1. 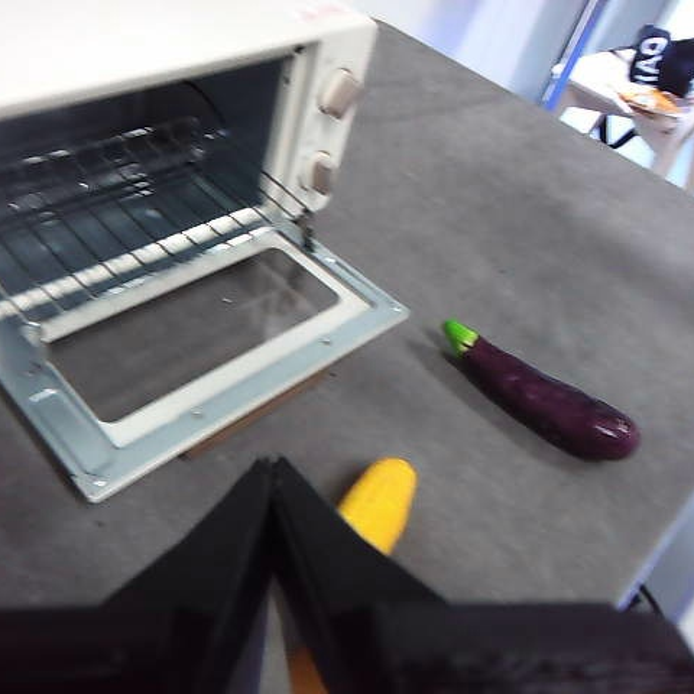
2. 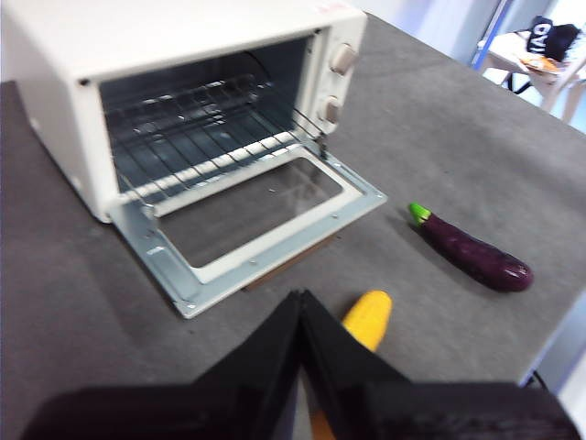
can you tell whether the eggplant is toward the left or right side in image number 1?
right

